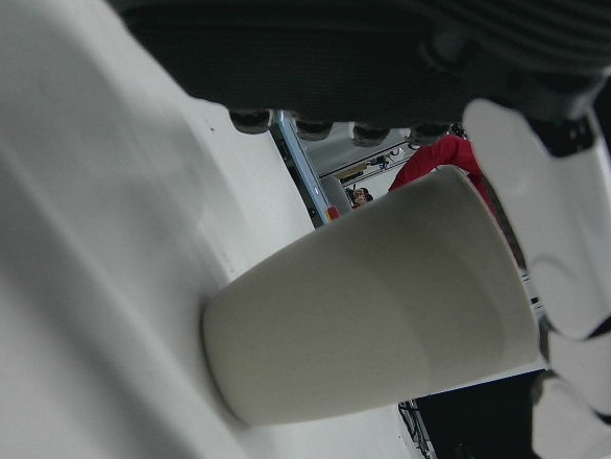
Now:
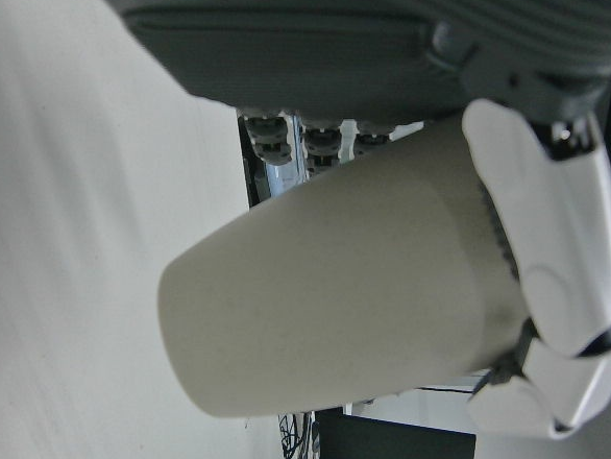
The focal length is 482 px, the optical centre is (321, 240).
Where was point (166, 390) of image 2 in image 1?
[388, 452]
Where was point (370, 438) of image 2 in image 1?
[461, 403]
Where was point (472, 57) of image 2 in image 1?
on the gripper
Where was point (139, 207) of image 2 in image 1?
hidden
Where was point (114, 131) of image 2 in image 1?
hidden
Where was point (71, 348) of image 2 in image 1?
out of view
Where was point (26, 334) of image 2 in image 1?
out of view
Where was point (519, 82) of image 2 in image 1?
on the gripper
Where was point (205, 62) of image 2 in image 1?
on the gripper
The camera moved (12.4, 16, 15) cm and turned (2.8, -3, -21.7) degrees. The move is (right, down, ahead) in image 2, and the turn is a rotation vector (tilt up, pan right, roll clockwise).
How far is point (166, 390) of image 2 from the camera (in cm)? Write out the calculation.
In image 1: (388, 452)
Lens distortion: small
Without the rotation = (388, 452) rotated by (-2.8, 3, 21.7) degrees = (325, 496)
Parallax in x = 325 - 166 = 159 px
Pixels from centre = 325 - 321 = 4 px
Depth = (focal length · move right - pixels from centre · move ahead) / parallax = (482 · 12.4 - 4 · 15) / 159 = (5976.8 - 60) / 159 = 5916.8 / 159 = 37.2 cm
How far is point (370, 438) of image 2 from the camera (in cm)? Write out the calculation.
In image 1: (461, 403)
Lens distortion: small
Without the rotation = (461, 403) rotated by (-2.8, 3, 21.7) degrees = (414, 478)
Parallax in x = 414 - 370 = 44 px
Pixels from centre = 414 - 321 = 93 px
Depth = (focal length · move right - pixels from centre · move ahead) / parallax = (482 · 12.4 - 93 · 15) / 44 = (5976.8 - 1395) / 44 = 4581.8 / 44 = 104.1 cm
